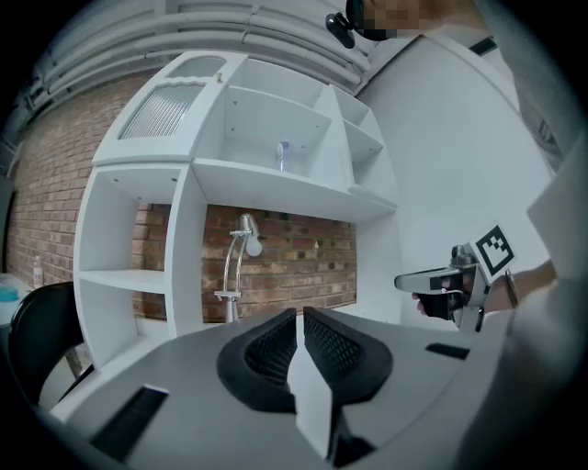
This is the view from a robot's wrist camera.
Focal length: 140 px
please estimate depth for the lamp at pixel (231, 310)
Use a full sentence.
The depth of the lamp at pixel (231, 310) is 0.235 m.
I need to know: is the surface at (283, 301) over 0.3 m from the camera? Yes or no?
yes
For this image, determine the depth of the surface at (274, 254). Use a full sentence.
The surface at (274, 254) has a depth from the camera of 0.577 m.
